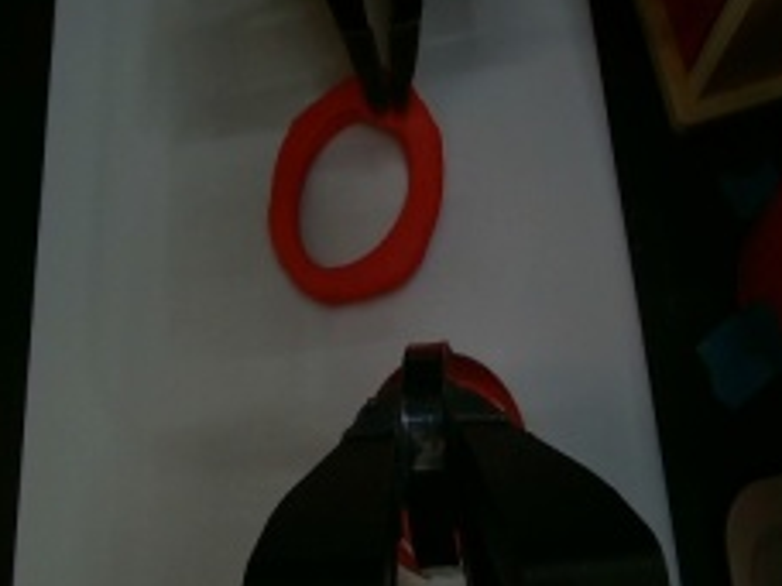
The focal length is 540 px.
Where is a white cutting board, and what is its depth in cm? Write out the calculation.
Location: (180, 388)
Edges: (32, 346), (639, 346)
Apparent size = 639 - 32 = 607 px
Real size ≈ 25.7 cm
Depth = focal length · real size / apparent size = 540 · 25.7 / 607 = 22.9 cm
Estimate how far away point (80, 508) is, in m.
0.217
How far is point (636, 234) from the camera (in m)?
0.219
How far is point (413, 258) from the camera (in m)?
0.219
